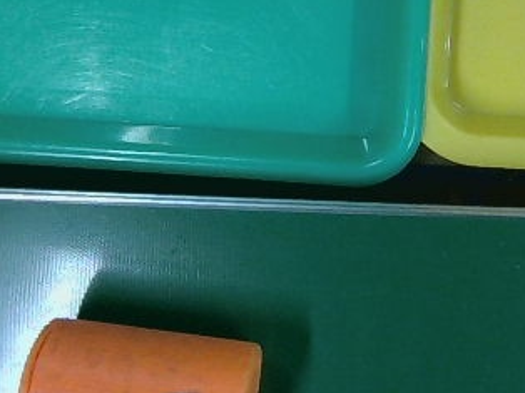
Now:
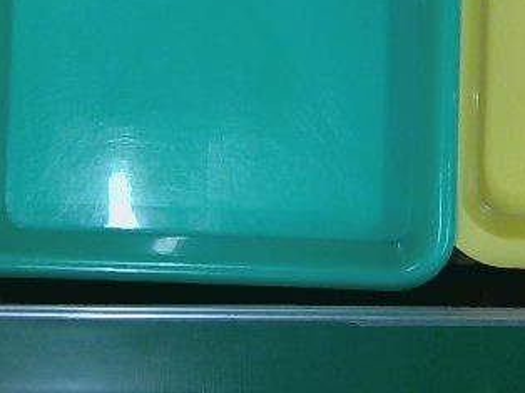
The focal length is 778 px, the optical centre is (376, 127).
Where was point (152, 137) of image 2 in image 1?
[104, 18]
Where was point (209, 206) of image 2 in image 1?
[164, 94]
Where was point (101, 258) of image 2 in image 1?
[45, 142]
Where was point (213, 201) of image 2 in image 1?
[168, 89]
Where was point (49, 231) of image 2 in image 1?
out of view
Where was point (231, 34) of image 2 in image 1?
out of view
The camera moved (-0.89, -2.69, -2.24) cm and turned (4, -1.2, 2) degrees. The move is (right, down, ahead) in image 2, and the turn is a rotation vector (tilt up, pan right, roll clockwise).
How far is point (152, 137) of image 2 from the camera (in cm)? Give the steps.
In image 1: (104, 18)
Lens distortion: small
With the camera's turn undone = (104, 18) rotated by (-4, 1.2, -2) degrees = (121, 83)
Disparity in y = 83 - 137 = -54 px
Pixels from centre = 83 - 127 = -44 px
Depth = (focal length * move down - pixels from centre * move ahead) / disparity = (778 * (-2.69) - (-44) * (-2.24)) / (-54) = (-2092.82 - 98.56) / (-54) = -2191.38 / (-54) = 40.6 cm
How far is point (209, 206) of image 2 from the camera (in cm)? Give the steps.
In image 1: (164, 94)
Lens distortion: small
With the camera's turn undone = (164, 94) rotated by (-4, 1.2, -2) degrees = (181, 155)
Disparity in y = 155 - 206 = -51 px
Pixels from centre = 155 - 127 = 28 px
Depth = (focal length * move down - pixels from centre * move ahead) / disparity = (778 * (-2.69) - 28 * (-2.24)) / (-51) = (-2092.82 - (-62.72)) / (-51) = -2030.1 / (-51) = 39.8 cm
